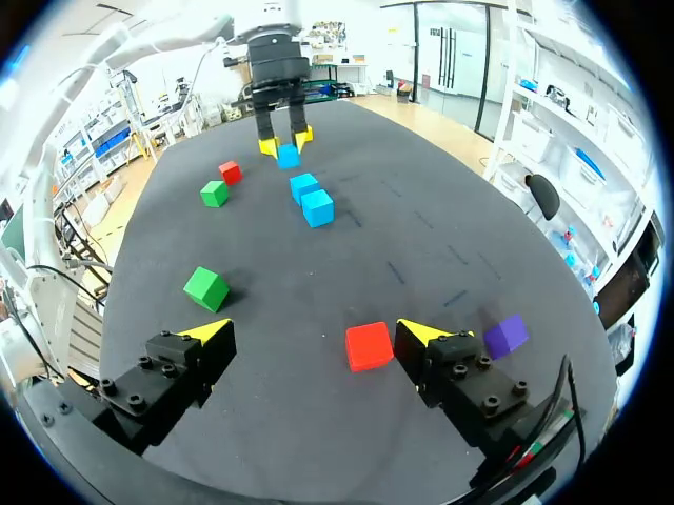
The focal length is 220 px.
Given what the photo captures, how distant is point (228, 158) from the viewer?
42.8 cm

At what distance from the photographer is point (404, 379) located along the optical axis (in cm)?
15.0

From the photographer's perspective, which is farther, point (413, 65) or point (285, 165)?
point (413, 65)

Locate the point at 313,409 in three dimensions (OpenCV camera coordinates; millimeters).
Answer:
(-8, 128, 139)

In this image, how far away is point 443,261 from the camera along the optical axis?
0.733 ft

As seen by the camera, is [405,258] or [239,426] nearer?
[239,426]

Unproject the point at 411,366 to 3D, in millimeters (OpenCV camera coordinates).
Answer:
(39, 53, 82)

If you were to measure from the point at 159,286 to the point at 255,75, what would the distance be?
28.0 centimetres

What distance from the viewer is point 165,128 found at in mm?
1897

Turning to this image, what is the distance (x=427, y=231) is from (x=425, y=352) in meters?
0.21

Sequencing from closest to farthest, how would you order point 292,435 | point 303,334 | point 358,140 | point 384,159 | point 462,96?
point 292,435, point 303,334, point 384,159, point 358,140, point 462,96

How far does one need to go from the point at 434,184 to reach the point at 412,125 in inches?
109.66

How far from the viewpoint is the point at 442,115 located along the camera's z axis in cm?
292.5

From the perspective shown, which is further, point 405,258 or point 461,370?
point 405,258

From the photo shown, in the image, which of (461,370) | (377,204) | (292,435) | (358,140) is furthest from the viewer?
(358,140)

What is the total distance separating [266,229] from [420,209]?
0.21 m

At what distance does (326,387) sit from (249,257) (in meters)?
0.16

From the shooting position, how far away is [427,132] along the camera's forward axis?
232.5 cm

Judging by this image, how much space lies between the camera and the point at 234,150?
0.45m

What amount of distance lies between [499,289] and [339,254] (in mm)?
193

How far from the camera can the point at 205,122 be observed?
2949 mm

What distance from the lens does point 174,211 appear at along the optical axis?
0.32 metres

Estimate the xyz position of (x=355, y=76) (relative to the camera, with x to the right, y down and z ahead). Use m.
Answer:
(0.629, -3.343, 3.418)
